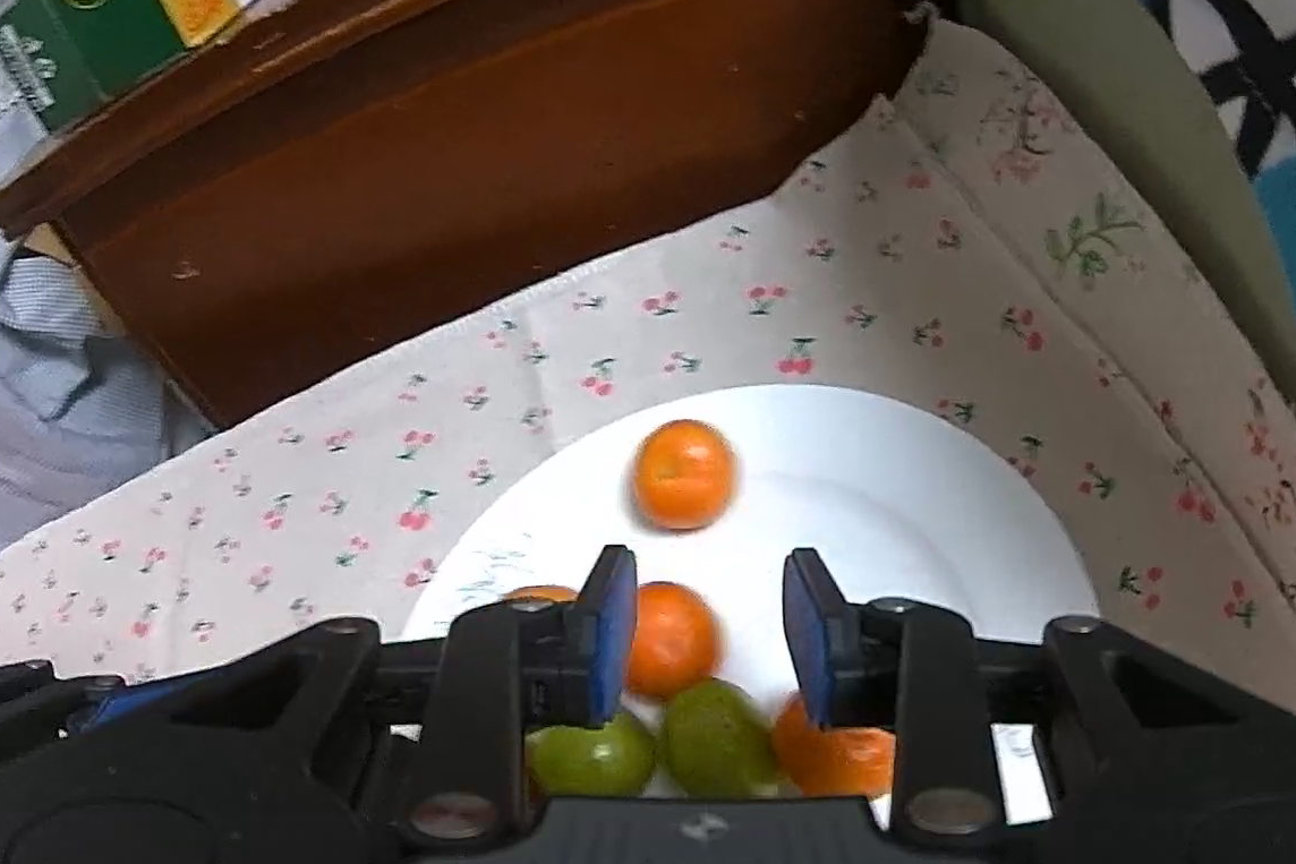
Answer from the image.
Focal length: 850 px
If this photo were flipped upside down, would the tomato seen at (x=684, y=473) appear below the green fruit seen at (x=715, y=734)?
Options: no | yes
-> yes
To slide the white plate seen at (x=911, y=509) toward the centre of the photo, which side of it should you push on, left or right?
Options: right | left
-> right
